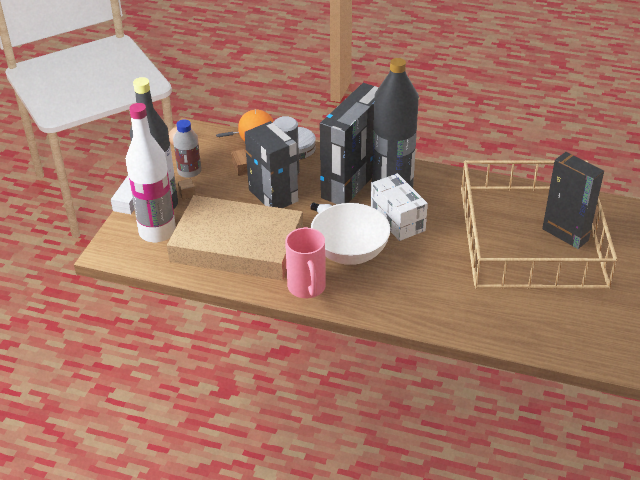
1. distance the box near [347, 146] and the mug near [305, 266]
about 30 centimetres
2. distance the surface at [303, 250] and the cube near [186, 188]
about 34 centimetres
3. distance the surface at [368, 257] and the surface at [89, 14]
about 184 centimetres
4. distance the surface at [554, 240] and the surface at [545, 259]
about 17 centimetres
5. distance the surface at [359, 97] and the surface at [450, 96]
about 198 centimetres
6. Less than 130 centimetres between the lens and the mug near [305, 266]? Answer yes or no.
no
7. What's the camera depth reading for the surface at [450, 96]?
about 395 centimetres
